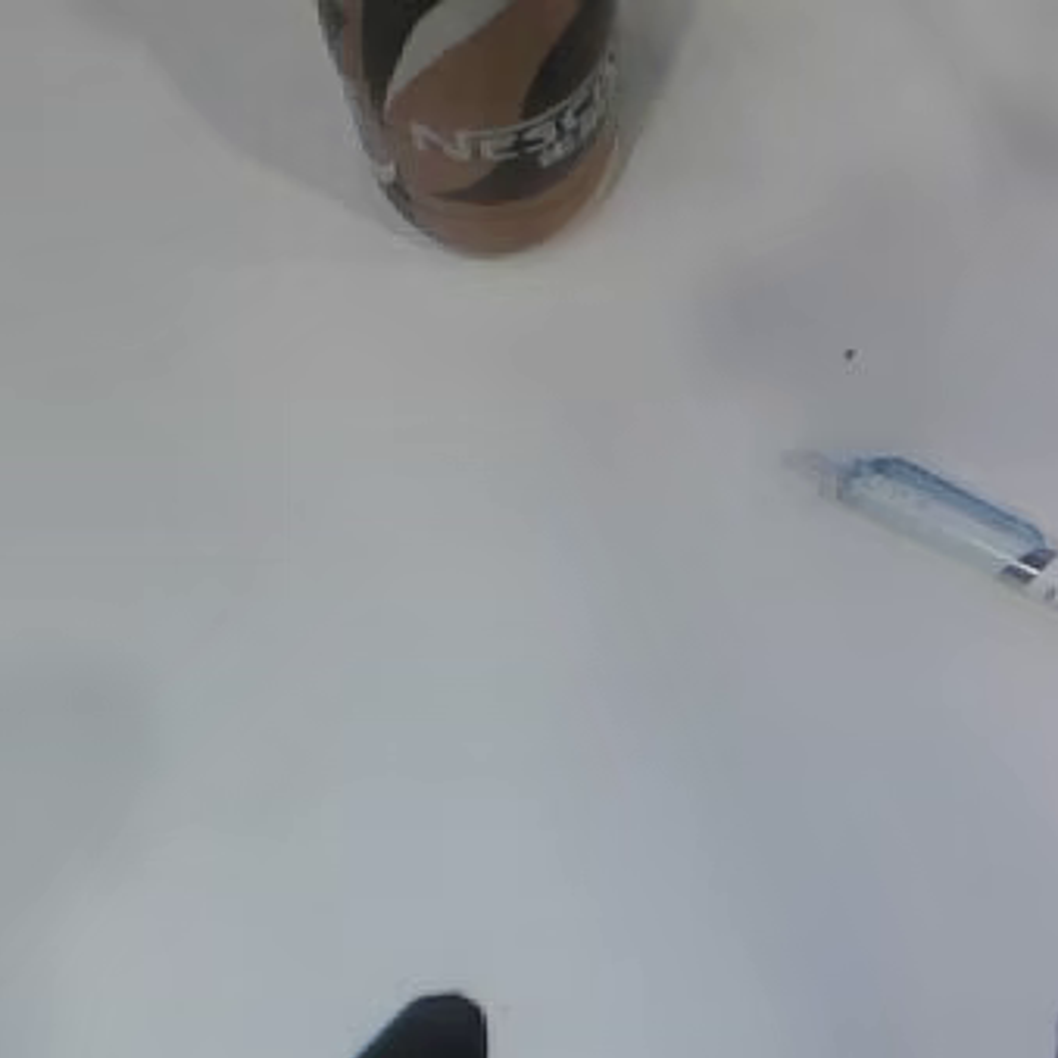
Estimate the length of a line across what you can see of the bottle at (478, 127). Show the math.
Real span ≈ 5.3 cm
Edges: (357, 127), (616, 127)
Span in the image = 616 - 357 = 259 px
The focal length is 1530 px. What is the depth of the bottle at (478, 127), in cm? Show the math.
Depth = focal length × real span / span in the image = 1530 × 5.3 / 259 = 31.3 cm
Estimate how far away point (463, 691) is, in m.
0.35
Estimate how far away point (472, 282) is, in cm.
35.9
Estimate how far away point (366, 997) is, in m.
0.34
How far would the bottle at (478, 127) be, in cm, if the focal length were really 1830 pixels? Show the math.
Depth = focal length × real span / span in the image = 1830 × 5.3 / 259 = 37.4 cm
